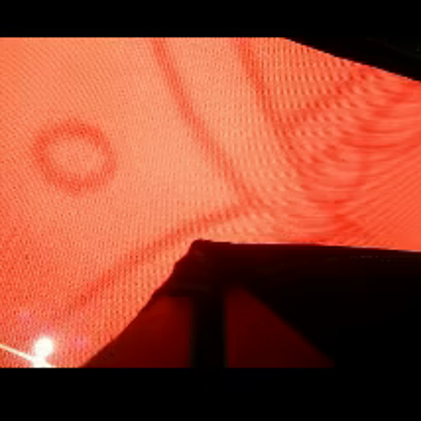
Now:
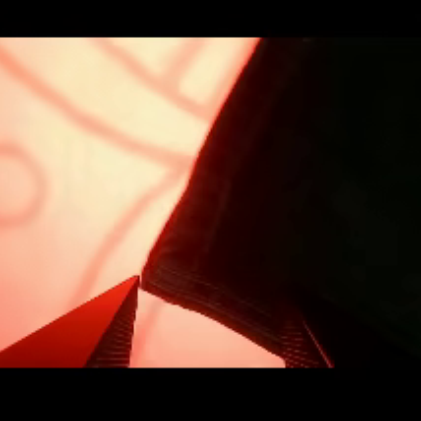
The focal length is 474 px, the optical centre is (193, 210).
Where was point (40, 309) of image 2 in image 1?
out of view
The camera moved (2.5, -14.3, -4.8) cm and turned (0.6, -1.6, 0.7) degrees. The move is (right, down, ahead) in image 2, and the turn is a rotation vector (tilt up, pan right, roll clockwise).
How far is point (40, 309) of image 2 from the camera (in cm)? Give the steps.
In image 1: out of view, so can't triangulate
Depth by eye: about 20.7 cm
